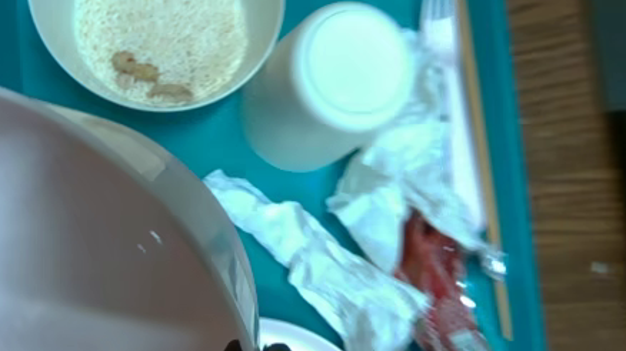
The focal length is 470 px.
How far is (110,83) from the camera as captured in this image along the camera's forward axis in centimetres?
23.9

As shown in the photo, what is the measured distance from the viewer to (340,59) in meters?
0.196

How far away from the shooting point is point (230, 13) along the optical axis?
0.262 meters

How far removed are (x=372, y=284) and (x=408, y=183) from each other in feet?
0.199

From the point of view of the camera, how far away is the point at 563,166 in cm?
33.7

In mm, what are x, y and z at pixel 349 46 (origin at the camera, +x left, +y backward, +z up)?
(-14, -197, 53)

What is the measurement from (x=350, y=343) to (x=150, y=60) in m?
0.188

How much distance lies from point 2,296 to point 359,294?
6.68 inches

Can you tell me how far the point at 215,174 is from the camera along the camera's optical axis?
257 mm

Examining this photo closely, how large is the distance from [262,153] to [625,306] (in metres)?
0.279

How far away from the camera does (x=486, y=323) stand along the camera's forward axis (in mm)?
307

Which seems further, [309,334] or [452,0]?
[452,0]

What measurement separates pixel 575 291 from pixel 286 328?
210 millimetres

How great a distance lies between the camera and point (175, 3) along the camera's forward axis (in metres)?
0.252

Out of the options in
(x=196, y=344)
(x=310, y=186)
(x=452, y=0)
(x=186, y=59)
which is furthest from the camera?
(x=452, y=0)

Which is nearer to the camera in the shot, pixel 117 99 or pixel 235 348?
pixel 235 348

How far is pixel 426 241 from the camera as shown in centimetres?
26.7

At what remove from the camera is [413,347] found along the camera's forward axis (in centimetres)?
28.3

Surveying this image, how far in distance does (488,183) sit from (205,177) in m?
0.178

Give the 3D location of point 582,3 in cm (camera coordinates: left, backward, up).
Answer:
(-18.7, -35.3, 12.0)

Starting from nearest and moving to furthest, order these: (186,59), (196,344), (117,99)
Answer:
1. (196,344)
2. (117,99)
3. (186,59)

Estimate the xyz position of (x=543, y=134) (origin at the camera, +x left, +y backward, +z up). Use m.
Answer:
(-0.155, -0.335, 0.027)

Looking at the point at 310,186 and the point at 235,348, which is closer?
the point at 235,348
